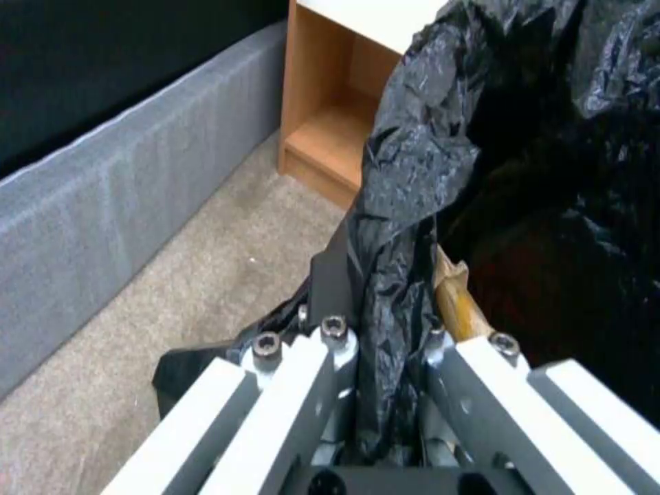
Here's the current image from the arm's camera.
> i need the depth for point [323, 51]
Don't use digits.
Seventy centimetres
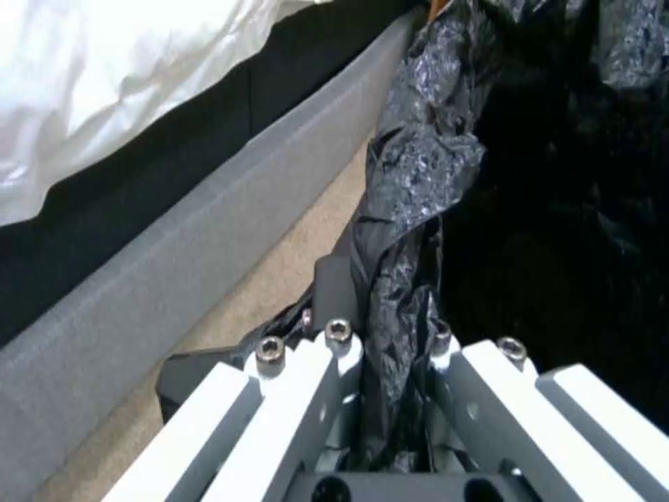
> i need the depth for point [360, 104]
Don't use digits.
Eighty-six centimetres
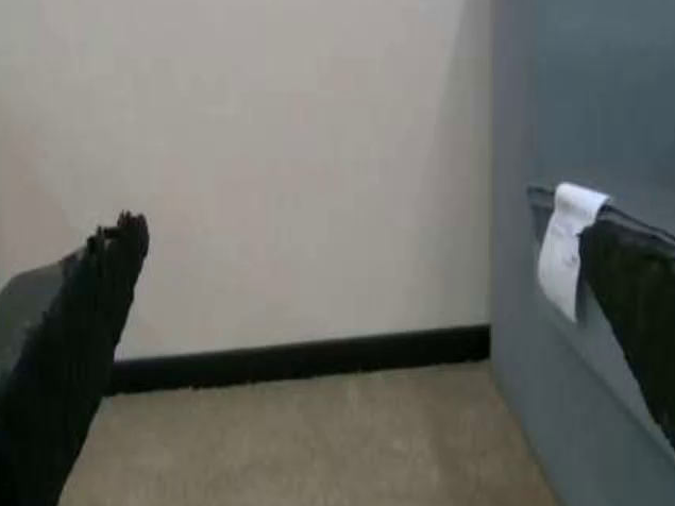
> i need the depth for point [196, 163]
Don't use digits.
Eighty-two centimetres
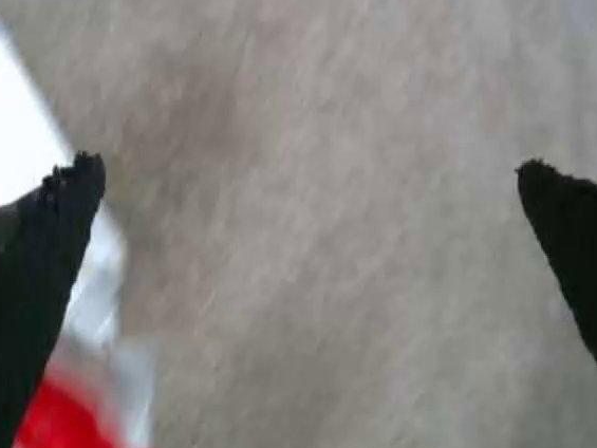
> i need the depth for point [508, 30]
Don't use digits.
Forty centimetres
